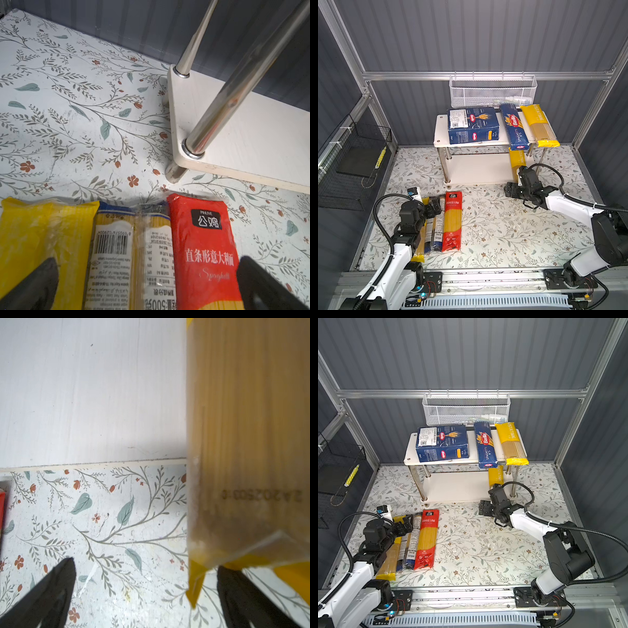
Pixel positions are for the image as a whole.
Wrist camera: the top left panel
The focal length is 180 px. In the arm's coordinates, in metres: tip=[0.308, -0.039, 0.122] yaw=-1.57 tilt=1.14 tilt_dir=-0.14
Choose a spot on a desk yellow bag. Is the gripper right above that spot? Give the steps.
Desk yellow bag: pixel (39, 230)
Where the gripper would land: (117, 288)
Offset right in the image ≈ -0.075 m
Offset up in the image ≈ 0.039 m
Image right, in the arm's axes = (cos(yaw), sin(yaw)) = (cos(-1.57), sin(-1.57)) = (0.001, -1.000)
Image up, in the arm's axes = (-sin(yaw), cos(yaw)) = (1.000, 0.001)
Move = offset right · image right + offset up · image up = -0.075 · (0.001, -1.000) + 0.039 · (1.000, 0.001) = (0.039, 0.075) m
New position = tip + move = (0.308, -0.039) + (0.039, 0.075) = (0.347, 0.036) m
Length of the move = √(0.039² + 0.075²) = 0.085 m
Lined up (within 0.02 m)? 0.085 ≥ 0.02, so no
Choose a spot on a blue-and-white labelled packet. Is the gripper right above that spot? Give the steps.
Blue-and-white labelled packet: pixel (129, 253)
Where the gripper would land: (117, 288)
Offset right in the image ≈ 0.009 m
Offset up in the image ≈ 0.027 m
Image right, in the arm's axes = (cos(yaw), sin(yaw)) = (cos(-1.57), sin(-1.57)) = (0.001, -1.000)
Image up, in the arm's axes = (-sin(yaw), cos(yaw)) = (1.000, 0.001)
Move = offset right · image right + offset up · image up = 0.009 · (0.001, -1.000) + 0.027 · (1.000, 0.001) = (0.027, -0.009) m
New position = tip + move = (0.308, -0.039) + (0.027, -0.009) = (0.335, -0.048) m
Length of the move = √(0.027² + (-0.009)²) = 0.028 m
Lined up (within 0.02 m)? 0.028 ≥ 0.02, so no
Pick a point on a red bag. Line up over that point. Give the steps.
Red bag: pixel (199, 239)
Where the gripper would land: (117, 288)
Offset right in the image ≈ 0.086 m
Offset up in the image ≈ 0.043 m
Image right, in the arm's axes = (cos(yaw), sin(yaw)) = (cos(-1.57), sin(-1.57)) = (0.001, -1.000)
Image up, in the arm's axes = (-sin(yaw), cos(yaw)) = (1.000, 0.001)
Move = offset right · image right + offset up · image up = 0.086 · (0.001, -1.000) + 0.043 · (1.000, 0.001) = (0.043, -0.086) m
New position = tip + move = (0.308, -0.039) + (0.043, -0.086) = (0.351, -0.125) m
Length of the move = √(0.043² + (-0.086)²) = 0.096 m
Lined up before the move (within 0.02 m)? 0.096 ≥ 0.02, so no
